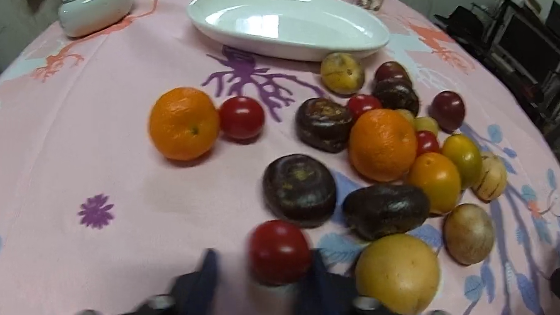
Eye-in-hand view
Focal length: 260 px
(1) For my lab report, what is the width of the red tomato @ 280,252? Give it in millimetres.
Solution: 29
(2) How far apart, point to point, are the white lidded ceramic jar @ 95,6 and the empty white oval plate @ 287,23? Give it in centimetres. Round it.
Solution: 30
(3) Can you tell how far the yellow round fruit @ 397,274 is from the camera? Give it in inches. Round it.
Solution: 4
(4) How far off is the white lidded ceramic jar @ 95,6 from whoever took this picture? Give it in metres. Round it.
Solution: 0.25
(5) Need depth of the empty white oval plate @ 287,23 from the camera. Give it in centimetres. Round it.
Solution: 29
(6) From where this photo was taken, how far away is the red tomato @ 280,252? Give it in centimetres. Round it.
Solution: 11
